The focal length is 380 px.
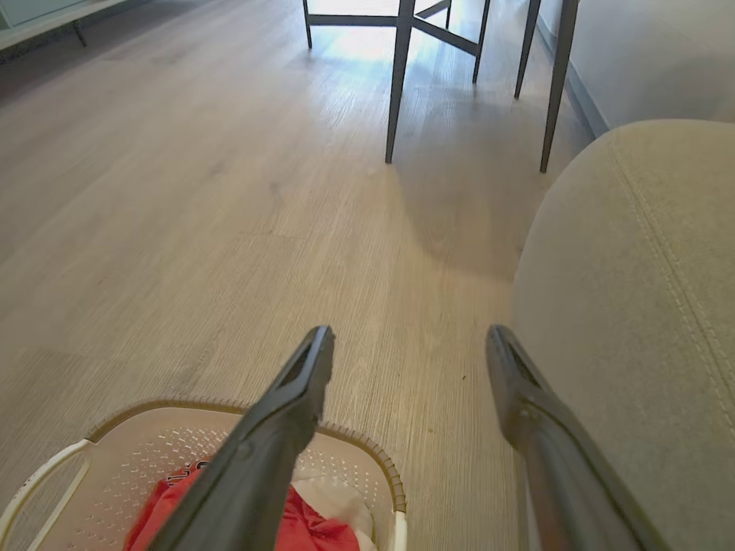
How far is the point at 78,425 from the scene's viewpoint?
0.528 meters

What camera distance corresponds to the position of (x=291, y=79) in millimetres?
1376

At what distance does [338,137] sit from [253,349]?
0.691m

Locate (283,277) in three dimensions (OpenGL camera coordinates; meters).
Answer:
(-0.149, -0.003, -0.700)

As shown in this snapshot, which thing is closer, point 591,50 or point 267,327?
point 267,327

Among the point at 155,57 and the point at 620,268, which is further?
the point at 155,57

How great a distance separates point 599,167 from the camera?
324mm

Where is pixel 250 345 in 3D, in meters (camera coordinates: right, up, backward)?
(-0.178, -0.108, -0.603)

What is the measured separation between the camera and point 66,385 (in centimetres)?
57.6

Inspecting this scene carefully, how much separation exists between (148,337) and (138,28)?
205.3 cm

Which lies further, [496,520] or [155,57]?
[155,57]

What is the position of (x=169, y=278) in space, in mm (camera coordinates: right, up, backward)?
(-355, -6, -718)

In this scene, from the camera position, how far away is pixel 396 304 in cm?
63.5

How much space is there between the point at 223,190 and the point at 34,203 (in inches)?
17.25

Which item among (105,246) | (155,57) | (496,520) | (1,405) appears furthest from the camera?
(155,57)

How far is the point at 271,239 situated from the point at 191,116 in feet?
2.250

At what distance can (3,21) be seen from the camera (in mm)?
1274

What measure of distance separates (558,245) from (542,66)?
4.442 feet

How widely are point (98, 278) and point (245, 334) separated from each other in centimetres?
33.3

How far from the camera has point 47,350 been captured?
624mm

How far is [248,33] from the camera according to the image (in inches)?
71.14

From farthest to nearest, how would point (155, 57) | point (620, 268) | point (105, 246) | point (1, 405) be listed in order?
point (155, 57) > point (105, 246) > point (1, 405) > point (620, 268)

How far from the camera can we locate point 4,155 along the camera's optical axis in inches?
43.17
